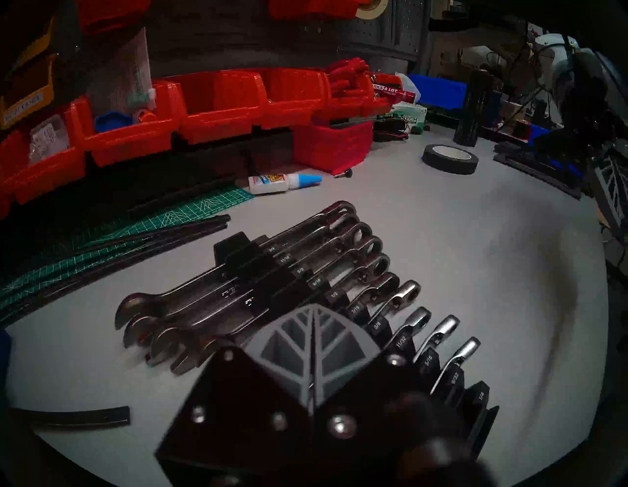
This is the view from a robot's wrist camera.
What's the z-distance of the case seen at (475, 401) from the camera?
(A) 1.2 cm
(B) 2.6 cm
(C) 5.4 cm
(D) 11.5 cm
D
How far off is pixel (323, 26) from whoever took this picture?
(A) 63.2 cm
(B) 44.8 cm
B
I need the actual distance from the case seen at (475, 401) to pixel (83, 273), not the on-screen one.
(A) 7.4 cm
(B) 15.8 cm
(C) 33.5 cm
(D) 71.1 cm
C
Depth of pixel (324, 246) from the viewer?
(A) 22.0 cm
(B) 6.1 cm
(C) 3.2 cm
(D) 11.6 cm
A
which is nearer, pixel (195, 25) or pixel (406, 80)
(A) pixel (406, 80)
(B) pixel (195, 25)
B
